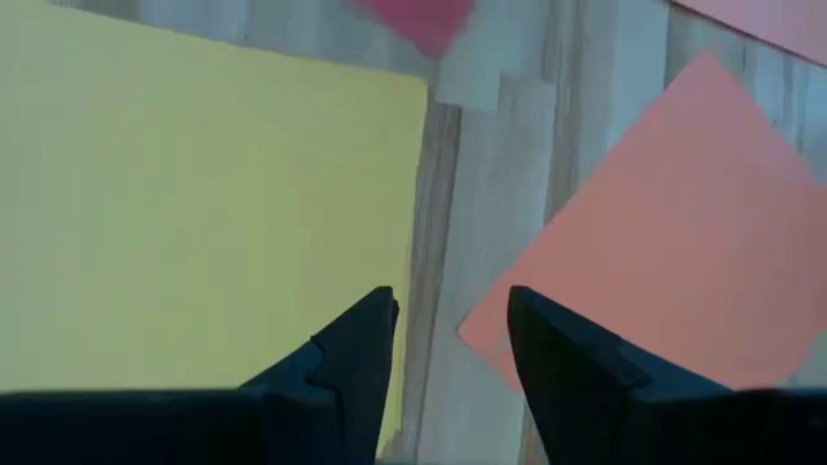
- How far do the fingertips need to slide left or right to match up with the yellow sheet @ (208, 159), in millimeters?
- 140 mm to the left.
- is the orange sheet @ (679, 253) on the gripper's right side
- yes
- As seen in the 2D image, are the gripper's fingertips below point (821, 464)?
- No.
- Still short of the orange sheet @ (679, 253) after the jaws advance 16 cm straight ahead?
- yes
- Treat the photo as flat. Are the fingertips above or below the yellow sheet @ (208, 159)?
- In the photo, the fingertips are below the yellow sheet @ (208, 159).
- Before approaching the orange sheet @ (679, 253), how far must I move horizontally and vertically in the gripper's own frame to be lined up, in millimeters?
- Move 196 mm to the right and 69 mm down.
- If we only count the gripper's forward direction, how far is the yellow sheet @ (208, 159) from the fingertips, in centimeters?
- The yellow sheet @ (208, 159): 16 cm.
